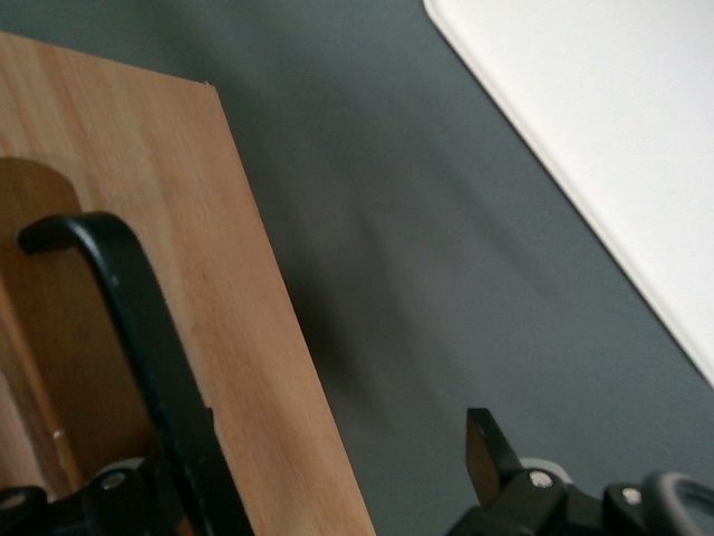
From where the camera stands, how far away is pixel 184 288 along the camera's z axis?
17.0 centimetres

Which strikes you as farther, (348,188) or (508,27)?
(348,188)

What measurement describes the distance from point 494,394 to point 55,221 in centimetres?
33.7

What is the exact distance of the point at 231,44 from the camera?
15.30 inches

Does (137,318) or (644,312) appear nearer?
(137,318)

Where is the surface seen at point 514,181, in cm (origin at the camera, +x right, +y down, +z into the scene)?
(11.3, -6.5, 31.8)

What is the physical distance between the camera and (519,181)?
31.7cm

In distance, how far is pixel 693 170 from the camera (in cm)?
27.2

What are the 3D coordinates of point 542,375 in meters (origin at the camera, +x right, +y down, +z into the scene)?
(0.144, 0.085, 0.341)

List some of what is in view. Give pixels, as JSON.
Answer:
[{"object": "black wire handle", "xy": [145, 335]}]

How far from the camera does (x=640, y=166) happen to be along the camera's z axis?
0.28 m

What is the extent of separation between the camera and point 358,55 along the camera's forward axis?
344 millimetres

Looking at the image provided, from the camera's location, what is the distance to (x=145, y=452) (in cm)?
13.6

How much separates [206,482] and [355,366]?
0.31 m

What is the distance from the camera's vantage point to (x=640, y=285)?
0.977 feet

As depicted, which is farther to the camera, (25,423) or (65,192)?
(65,192)

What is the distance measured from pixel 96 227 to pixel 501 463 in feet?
0.38

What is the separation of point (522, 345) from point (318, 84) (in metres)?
0.27
